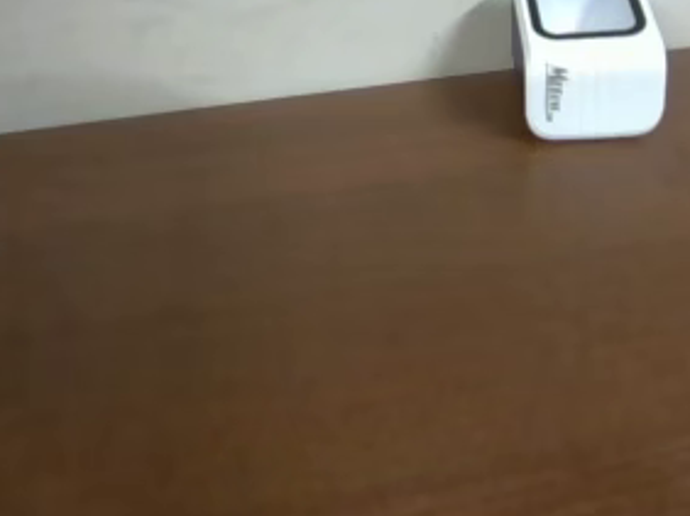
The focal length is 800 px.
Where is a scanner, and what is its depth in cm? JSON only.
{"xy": [593, 47], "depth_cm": 50.3}
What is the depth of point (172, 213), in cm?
48.3
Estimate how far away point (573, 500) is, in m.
0.29
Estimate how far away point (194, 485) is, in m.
0.30
